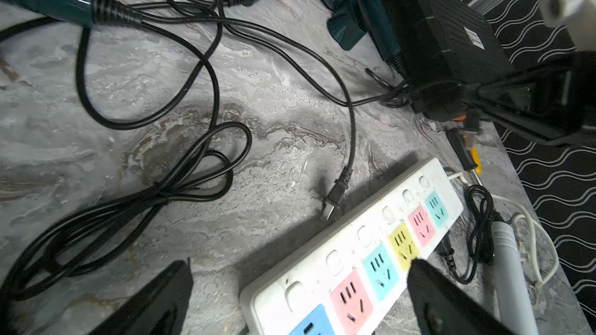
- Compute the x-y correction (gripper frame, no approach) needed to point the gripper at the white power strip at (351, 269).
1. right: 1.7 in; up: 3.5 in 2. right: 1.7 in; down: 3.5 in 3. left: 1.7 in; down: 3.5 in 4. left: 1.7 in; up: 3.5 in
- 2.
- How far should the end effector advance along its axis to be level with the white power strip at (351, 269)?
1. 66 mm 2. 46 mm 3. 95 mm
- 1.
